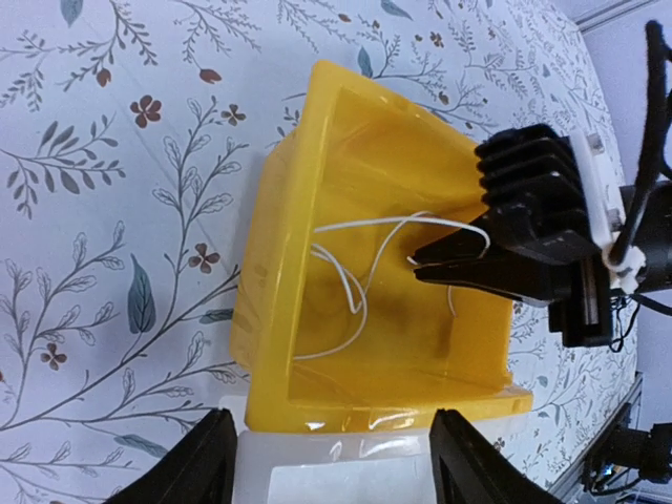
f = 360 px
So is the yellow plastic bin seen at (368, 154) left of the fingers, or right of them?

Right for the yellow plastic bin seen at (368, 154).

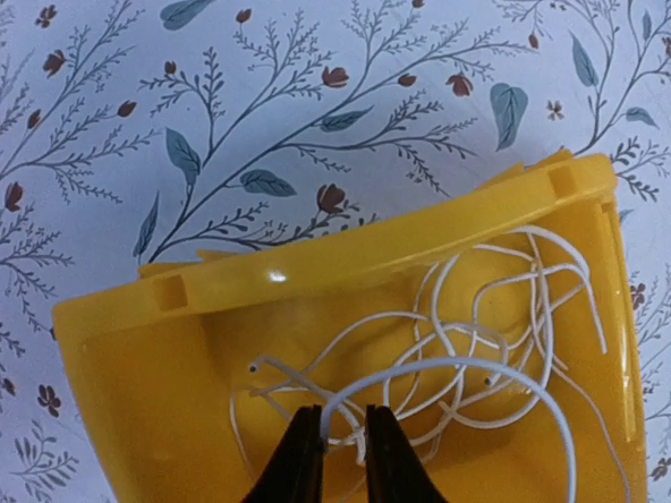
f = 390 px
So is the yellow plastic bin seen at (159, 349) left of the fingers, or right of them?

Left for the yellow plastic bin seen at (159, 349).

